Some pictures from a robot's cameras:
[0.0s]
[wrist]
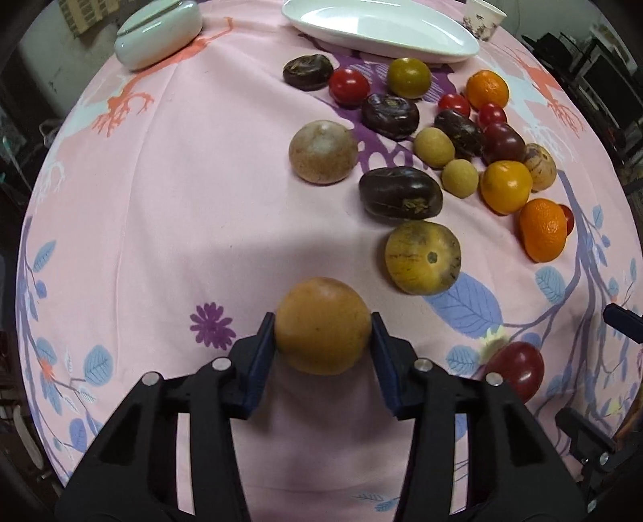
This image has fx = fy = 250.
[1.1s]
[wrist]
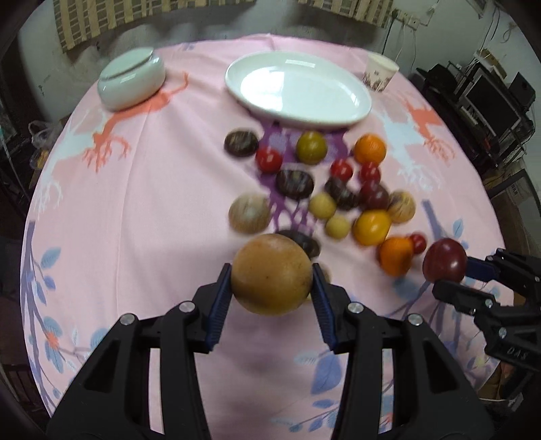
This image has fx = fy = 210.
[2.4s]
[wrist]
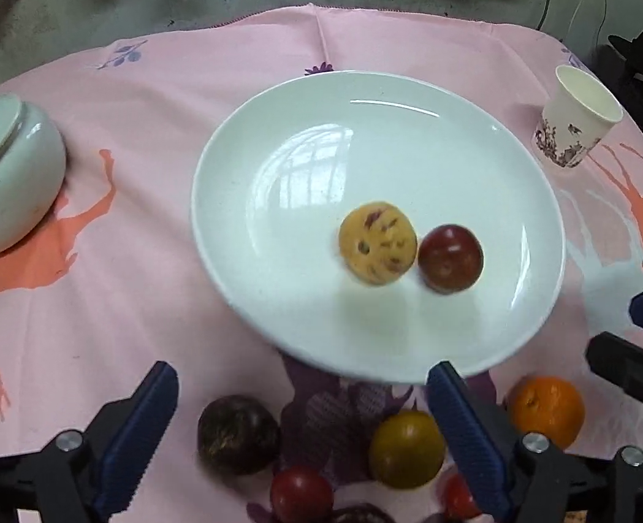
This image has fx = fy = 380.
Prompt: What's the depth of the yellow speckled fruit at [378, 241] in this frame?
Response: 8.4 inches.

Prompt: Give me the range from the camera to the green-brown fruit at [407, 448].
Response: 6.2 inches.

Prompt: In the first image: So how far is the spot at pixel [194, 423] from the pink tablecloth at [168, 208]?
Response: 5.4 inches.

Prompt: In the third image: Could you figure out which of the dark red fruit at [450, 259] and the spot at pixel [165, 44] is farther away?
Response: The spot at pixel [165, 44].

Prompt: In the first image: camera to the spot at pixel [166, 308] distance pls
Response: 4.9 inches.

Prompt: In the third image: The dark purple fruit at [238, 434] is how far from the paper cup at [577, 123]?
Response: 13.0 inches.

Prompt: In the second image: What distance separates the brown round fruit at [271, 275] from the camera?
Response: 3.9 inches.

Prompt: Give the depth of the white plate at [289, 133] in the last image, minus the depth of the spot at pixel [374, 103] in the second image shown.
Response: -2.5 inches.

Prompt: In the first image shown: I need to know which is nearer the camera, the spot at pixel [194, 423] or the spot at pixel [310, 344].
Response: The spot at pixel [194, 423].

